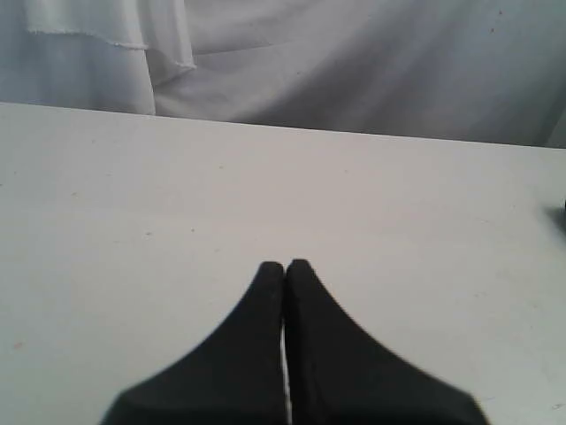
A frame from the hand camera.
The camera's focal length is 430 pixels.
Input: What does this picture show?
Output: A mostly bare, pale surface with a dark gripper at the bottom edge and greyish-white fabric hanging behind it.
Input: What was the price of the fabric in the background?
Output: The photo can't tell.
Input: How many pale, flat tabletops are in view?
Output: Just one.
Input: Work out how far the spot @ (565, 204) is from the camera's viewpoint. Measure in inches. A rough figure will do.
Output: 21
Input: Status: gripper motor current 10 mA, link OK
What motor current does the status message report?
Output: The reported motor current is 10 mA.
Input: Say the depth of the surface at (201, 269). Measure in inches. A rough figure will do.
Output: 16
